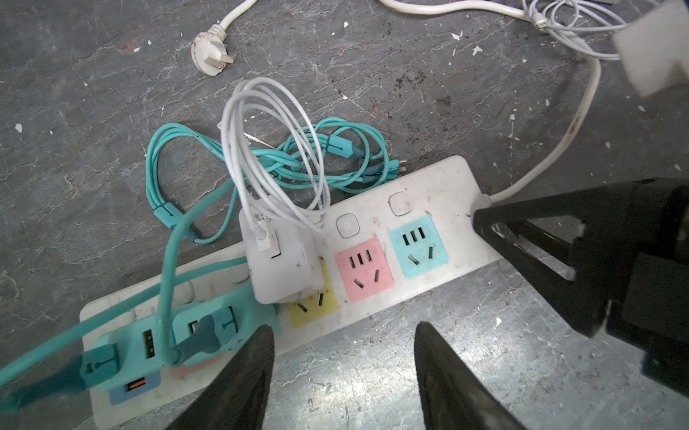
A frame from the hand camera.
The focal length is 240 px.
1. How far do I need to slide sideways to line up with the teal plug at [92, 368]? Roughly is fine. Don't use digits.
left: thirteen centimetres
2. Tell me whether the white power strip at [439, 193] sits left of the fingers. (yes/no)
no
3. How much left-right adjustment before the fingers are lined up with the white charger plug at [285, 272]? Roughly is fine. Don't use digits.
left: three centimetres
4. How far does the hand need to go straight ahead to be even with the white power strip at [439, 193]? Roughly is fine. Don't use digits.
ten centimetres
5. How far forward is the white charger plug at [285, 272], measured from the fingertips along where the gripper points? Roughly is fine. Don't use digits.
four centimetres
